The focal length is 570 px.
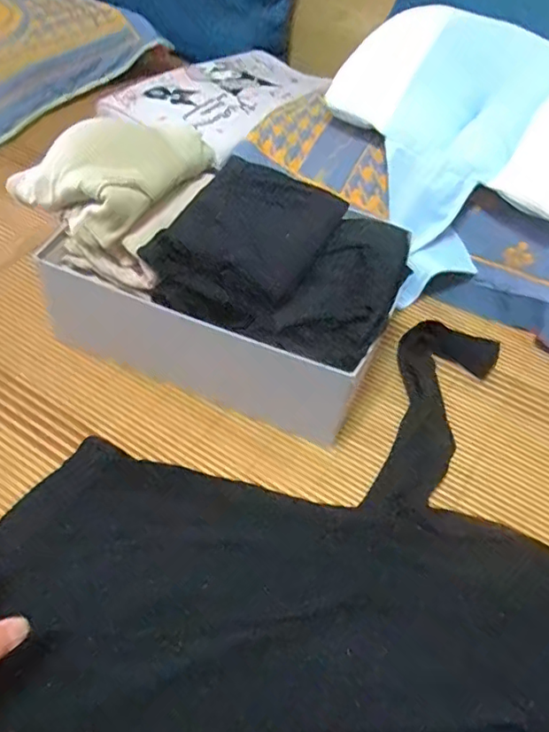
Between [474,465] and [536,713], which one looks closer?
[536,713]

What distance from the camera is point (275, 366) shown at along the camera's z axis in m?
0.808

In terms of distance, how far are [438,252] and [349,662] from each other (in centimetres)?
47.2

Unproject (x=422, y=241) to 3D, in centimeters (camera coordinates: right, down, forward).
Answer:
(18.1, -15.2, 69.3)

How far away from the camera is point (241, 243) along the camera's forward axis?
53.5cm

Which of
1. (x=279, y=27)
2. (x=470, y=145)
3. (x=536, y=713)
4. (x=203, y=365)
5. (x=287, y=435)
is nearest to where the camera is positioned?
(x=536, y=713)

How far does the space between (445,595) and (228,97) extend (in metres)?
0.762

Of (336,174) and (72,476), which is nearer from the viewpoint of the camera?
(72,476)

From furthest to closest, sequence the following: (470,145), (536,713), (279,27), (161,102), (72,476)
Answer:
1. (279,27)
2. (161,102)
3. (470,145)
4. (72,476)
5. (536,713)

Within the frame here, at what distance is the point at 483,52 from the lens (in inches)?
26.44

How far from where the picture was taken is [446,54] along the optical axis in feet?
2.276

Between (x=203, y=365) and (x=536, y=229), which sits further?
(x=203, y=365)

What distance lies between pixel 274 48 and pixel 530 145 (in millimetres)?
749

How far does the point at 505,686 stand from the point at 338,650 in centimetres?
11.9

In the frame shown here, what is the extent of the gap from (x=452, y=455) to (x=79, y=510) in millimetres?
352

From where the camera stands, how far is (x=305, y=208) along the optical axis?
57.2 cm

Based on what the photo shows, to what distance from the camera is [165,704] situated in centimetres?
39.5

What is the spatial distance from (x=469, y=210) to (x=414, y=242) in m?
0.078

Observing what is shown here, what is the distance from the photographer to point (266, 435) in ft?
1.827

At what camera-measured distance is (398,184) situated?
0.709 m

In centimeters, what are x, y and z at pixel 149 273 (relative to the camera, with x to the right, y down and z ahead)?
(-11.6, -8.6, 52.9)

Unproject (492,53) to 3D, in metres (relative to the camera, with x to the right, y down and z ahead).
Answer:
(0.256, -0.365, 0.666)

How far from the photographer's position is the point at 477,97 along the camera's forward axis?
0.672 metres
